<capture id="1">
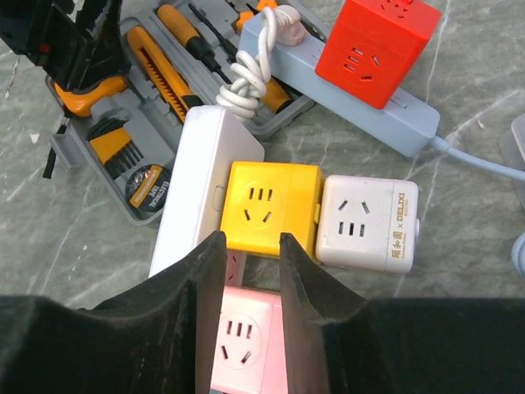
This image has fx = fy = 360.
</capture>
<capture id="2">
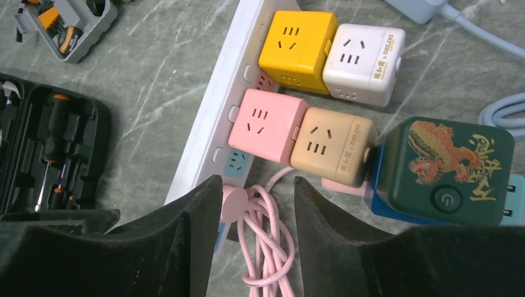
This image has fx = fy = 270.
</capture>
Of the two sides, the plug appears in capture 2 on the right.
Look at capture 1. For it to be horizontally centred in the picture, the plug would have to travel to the left.
